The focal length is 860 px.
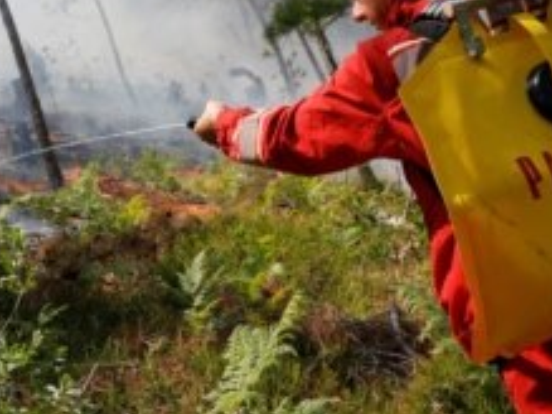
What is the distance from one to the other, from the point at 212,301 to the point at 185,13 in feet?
215

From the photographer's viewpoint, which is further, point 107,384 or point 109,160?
point 109,160

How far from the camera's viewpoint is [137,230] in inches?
285

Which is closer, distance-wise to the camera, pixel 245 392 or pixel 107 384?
pixel 245 392

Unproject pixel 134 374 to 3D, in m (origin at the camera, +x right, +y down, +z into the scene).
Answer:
(-0.77, 0.90, 4.73)

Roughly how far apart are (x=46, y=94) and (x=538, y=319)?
5832 cm

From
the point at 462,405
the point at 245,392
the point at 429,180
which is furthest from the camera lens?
the point at 462,405

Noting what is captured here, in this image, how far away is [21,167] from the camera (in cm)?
2889

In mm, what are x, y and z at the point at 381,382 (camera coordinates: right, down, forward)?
(493, 859, 4632)

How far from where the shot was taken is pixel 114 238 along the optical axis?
6.90 m

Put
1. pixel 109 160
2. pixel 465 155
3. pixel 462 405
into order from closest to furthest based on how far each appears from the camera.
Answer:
pixel 465 155
pixel 462 405
pixel 109 160

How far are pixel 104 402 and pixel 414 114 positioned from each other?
2.86 meters

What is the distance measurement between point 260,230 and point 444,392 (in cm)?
367

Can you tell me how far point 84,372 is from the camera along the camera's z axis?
15.8ft

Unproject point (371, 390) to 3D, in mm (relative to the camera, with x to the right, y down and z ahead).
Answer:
(433, 876, 4517)

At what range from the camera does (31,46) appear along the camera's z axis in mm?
71090

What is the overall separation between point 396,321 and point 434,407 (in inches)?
40.9

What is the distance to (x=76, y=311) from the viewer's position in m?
5.80

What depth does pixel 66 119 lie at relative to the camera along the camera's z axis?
4594 centimetres

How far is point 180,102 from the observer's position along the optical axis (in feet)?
174

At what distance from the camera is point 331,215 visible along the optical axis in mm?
8872

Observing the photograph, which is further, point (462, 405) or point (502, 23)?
point (462, 405)

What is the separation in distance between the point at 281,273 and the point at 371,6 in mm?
3371
